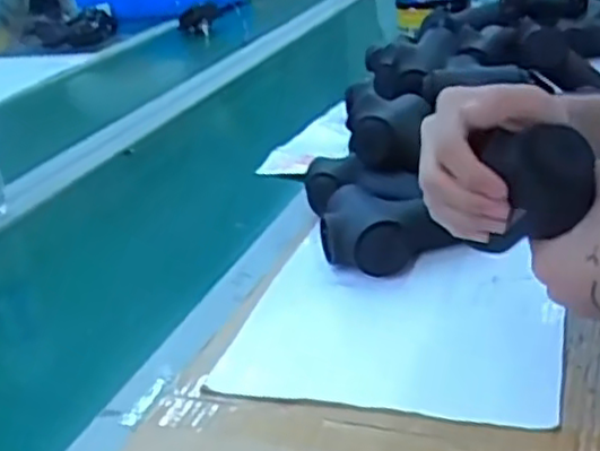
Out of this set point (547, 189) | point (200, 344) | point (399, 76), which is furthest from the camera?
point (399, 76)

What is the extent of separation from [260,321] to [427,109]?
269mm

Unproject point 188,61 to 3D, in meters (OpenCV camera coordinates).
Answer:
(-0.269, -0.395, 1.892)

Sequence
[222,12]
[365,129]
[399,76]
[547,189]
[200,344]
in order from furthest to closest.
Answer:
[222,12]
[399,76]
[365,129]
[200,344]
[547,189]

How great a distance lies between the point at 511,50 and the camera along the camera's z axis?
91.2 cm

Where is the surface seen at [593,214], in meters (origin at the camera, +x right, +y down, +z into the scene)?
(0.175, -0.007, 0.457)

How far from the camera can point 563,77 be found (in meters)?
0.91

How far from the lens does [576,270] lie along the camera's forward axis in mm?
470

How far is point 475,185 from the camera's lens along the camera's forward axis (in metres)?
0.47

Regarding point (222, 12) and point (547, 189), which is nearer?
point (547, 189)

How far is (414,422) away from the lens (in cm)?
46.9

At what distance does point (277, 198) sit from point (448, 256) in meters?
1.04

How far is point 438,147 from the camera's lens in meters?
0.47

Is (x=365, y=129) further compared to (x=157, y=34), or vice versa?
(x=157, y=34)

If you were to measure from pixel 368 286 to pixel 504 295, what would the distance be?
0.11 metres

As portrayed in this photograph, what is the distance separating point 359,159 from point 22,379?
1.725 feet

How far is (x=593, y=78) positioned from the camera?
0.90 meters

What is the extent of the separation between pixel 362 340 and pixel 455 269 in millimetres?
100

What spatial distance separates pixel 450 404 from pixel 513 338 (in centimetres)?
7.9

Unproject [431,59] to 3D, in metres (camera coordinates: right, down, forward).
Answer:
(0.148, -0.187, 0.871)

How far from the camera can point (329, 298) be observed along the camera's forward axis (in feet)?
2.11

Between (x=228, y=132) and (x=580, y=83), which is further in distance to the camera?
(x=228, y=132)

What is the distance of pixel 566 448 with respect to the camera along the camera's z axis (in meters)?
0.43
